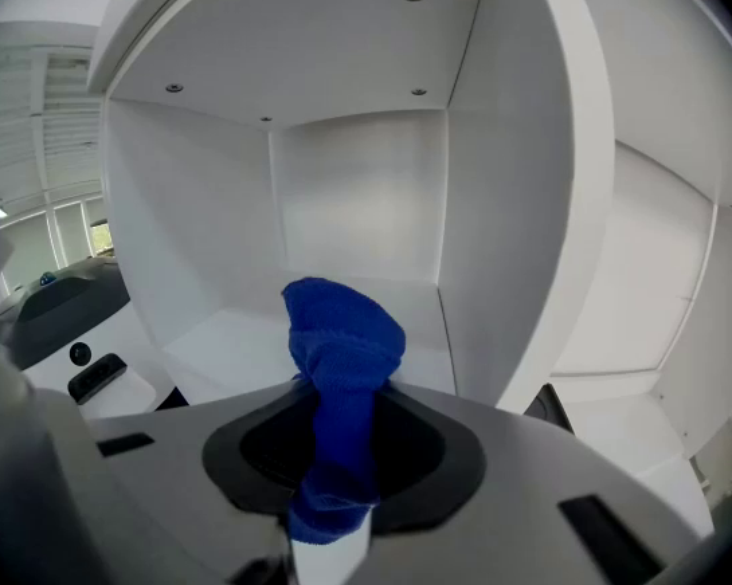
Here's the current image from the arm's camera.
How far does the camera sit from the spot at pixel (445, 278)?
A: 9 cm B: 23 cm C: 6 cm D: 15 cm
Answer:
B
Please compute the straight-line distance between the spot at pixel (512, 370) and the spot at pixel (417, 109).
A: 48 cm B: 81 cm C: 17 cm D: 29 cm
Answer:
D
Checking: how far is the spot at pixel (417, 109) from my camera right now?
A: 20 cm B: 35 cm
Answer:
A
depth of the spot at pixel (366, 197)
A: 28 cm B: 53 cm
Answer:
A
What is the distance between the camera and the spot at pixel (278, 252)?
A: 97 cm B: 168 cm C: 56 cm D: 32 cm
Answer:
D
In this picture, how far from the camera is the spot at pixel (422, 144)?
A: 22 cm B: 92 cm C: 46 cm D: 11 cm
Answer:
A
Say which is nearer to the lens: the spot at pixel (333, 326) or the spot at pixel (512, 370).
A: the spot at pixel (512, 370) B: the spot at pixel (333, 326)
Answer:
A
